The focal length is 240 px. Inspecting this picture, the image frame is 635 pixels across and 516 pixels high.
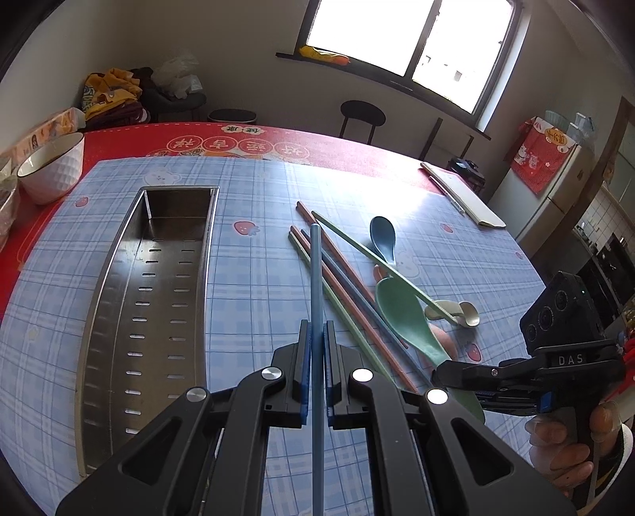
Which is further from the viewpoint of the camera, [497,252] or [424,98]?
[424,98]

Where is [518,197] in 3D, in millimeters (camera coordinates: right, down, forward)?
(1501, -490, 1294)

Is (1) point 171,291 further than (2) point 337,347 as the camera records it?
Yes

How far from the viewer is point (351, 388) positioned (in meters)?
0.076

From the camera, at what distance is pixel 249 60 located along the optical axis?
2.731 ft

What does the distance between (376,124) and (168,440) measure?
137.5cm

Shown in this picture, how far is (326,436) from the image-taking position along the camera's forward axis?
148mm

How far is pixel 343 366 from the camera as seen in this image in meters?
0.086

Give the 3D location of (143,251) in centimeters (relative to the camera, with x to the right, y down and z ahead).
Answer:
(-17.9, -1.3, 20.9)

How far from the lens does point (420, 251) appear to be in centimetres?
32.9

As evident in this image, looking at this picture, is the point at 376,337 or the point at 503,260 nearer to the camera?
the point at 376,337

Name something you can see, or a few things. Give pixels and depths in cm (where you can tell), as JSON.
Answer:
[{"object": "plaid mat", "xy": [254, 246], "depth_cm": 25.5}, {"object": "long perforated steel tray", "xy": [118, 302], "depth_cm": 16.0}, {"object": "blue chopstick", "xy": [316, 278], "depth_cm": 15.0}, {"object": "white bowl", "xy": [51, 171]}, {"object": "red cloth", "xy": [318, 143], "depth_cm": 51.4}]

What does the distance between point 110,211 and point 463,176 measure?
4.965 ft

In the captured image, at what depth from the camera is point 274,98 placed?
39.89 inches

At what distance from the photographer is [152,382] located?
136 millimetres

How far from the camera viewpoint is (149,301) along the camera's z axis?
178mm

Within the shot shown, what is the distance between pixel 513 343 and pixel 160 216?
503 mm

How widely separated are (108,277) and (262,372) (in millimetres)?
162
